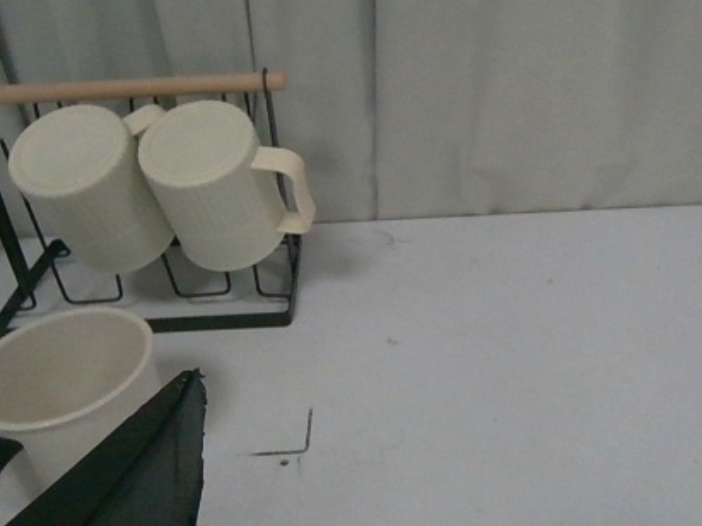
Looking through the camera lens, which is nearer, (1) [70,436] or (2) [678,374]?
(1) [70,436]

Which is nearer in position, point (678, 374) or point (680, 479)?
point (680, 479)

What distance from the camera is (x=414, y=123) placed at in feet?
1.874

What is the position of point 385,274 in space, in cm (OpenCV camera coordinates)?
(3.0, 0.9, 58.2)

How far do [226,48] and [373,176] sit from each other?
0.565ft

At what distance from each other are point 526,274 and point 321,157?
20.4 cm

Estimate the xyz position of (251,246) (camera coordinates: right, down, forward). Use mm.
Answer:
(-69, -12, 484)

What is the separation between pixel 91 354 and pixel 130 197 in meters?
0.101

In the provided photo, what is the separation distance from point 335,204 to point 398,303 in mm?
139

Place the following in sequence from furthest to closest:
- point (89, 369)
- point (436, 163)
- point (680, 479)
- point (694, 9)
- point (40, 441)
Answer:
point (436, 163), point (694, 9), point (89, 369), point (680, 479), point (40, 441)

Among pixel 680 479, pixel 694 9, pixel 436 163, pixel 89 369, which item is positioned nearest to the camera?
pixel 680 479

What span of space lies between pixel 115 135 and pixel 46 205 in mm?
60

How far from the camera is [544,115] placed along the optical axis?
0.567m

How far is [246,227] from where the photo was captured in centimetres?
46.8

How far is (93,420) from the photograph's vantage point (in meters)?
0.350

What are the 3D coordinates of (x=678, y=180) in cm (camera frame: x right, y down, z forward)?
(30.9, -7.8, 61.6)

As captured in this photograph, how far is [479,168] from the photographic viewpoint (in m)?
0.607

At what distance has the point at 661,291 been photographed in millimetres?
536

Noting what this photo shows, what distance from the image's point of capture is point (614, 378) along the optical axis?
46.1 cm

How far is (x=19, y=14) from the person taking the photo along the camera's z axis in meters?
0.529

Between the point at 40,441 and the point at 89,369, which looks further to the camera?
the point at 89,369

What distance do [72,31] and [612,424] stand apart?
0.472 meters

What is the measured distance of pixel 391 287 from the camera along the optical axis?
0.564 meters
